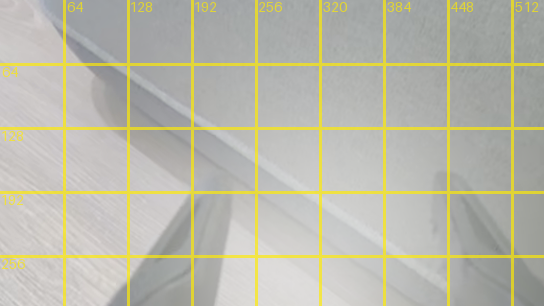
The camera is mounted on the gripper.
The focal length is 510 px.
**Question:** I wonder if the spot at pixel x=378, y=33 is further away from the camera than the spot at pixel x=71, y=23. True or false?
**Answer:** False

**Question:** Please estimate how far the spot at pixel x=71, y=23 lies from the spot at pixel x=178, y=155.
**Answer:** 16.1 cm

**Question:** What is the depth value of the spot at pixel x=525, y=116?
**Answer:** 23.6 cm

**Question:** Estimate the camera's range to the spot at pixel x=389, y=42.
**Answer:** 26.0 cm

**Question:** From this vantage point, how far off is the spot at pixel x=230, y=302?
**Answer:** 44.5 cm

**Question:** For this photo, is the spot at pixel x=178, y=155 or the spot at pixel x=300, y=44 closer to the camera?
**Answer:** The spot at pixel x=300, y=44

